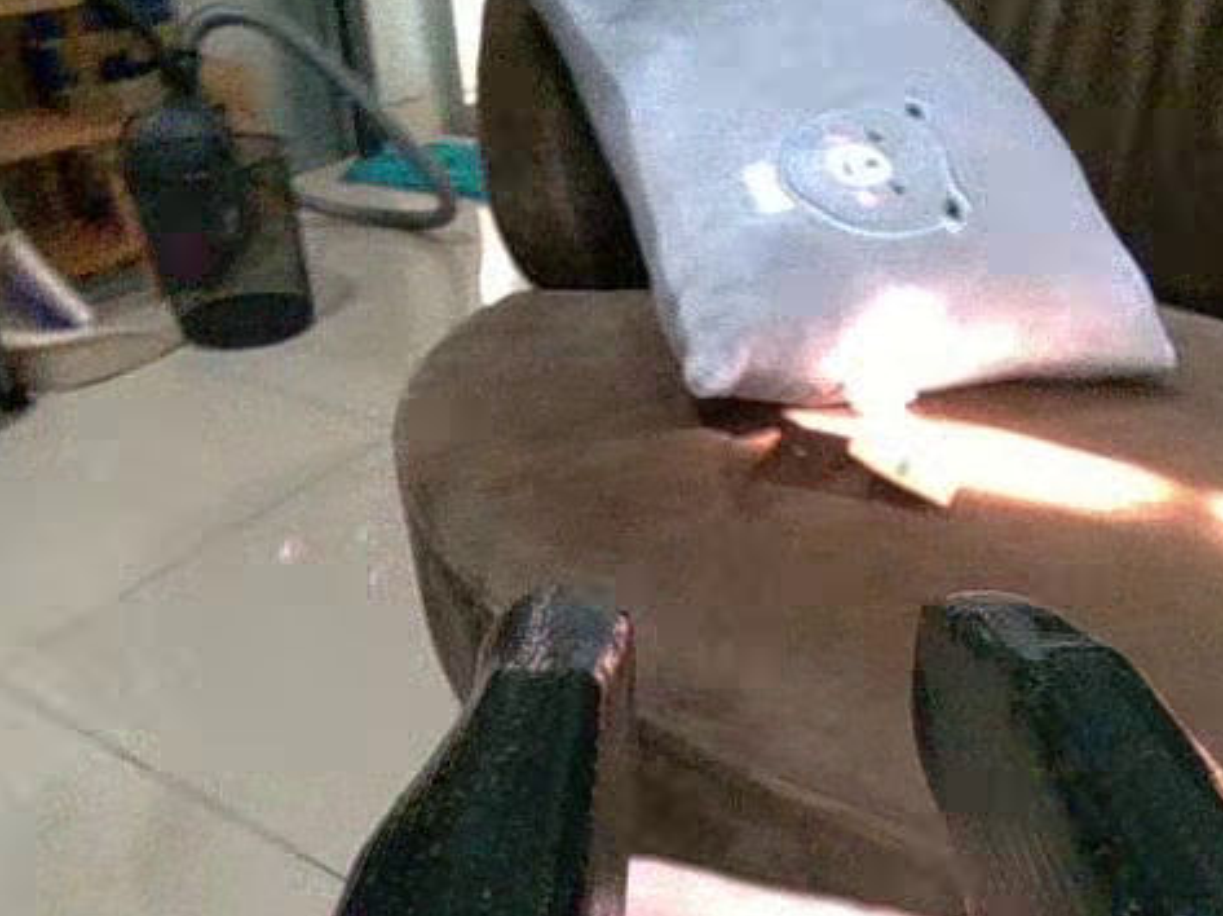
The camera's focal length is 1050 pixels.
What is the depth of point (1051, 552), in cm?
43.3
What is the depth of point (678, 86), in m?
0.51
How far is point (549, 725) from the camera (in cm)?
7.1
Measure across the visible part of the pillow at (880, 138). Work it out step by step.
Actual size ≈ 20.8 cm
Edges: (639, 239), (1018, 82)
Apparent size = sqrt((1018 - 639)^2 + (239 - 82)^2) = 410 px
